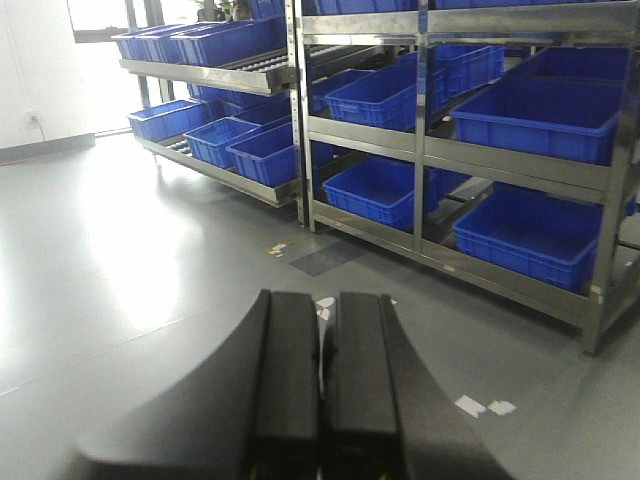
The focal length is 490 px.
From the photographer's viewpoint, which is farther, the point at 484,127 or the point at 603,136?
the point at 484,127

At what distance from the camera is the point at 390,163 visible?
2.196 metres

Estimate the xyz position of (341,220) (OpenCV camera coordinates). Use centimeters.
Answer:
(13.6, 1.4, 213.2)

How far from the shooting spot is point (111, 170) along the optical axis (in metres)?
3.484

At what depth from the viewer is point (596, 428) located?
47.43 inches

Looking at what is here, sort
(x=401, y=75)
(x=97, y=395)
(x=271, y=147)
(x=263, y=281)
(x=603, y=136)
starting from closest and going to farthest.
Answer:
(x=603, y=136)
(x=97, y=395)
(x=263, y=281)
(x=401, y=75)
(x=271, y=147)

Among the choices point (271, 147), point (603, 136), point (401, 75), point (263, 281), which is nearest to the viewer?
point (603, 136)

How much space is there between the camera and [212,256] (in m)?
2.167

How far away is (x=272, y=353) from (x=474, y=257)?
1.666 meters

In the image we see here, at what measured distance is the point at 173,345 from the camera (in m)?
1.589

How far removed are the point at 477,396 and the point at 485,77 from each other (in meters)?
1.385

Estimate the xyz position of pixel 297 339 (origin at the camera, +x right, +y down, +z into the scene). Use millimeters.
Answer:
(-2, 24, 95)

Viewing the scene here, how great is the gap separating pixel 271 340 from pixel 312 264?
6.443 feet

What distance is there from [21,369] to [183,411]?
5.716 feet

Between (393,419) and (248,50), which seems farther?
(248,50)

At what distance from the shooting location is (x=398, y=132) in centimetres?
175.3

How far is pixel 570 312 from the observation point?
145.3cm

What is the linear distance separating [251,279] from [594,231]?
1.228 metres

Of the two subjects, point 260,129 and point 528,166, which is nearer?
point 528,166

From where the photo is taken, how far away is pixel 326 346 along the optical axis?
0.095 meters

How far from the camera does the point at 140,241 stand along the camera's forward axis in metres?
2.354

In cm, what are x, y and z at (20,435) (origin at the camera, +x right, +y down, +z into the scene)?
(-74.4, 56.2, 126.8)

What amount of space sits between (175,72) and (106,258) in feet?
3.757
